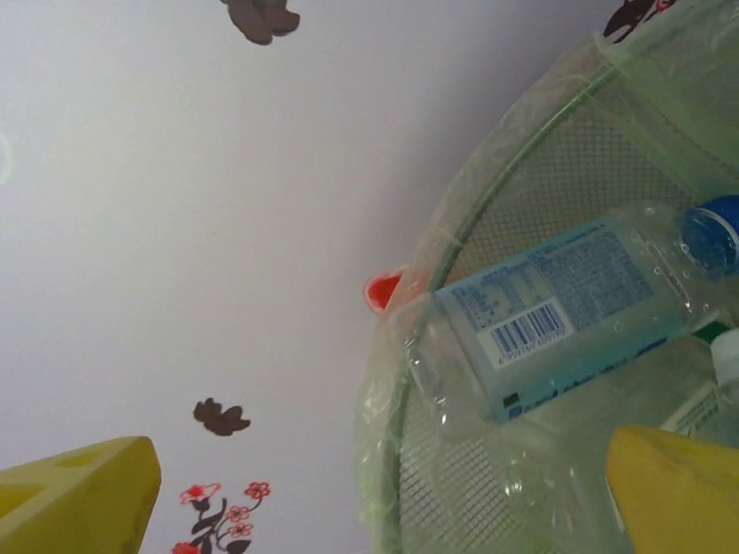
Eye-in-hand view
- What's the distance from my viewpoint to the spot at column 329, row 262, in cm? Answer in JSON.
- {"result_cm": 28.5}
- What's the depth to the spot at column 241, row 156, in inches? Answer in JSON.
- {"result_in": 9.6}
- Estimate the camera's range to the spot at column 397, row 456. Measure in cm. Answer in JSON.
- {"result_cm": 19.5}
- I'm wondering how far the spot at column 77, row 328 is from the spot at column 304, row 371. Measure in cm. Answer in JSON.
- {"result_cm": 14.5}
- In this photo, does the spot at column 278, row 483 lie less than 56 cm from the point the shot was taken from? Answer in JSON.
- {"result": true}
